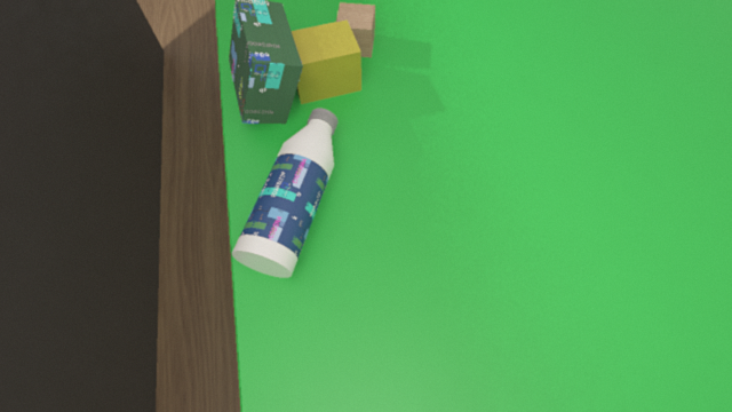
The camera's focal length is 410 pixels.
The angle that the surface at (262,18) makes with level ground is 21°.
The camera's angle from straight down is 28°.
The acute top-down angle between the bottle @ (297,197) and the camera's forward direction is 16°.
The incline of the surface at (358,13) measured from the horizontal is 0°.
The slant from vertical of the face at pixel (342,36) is 90°.
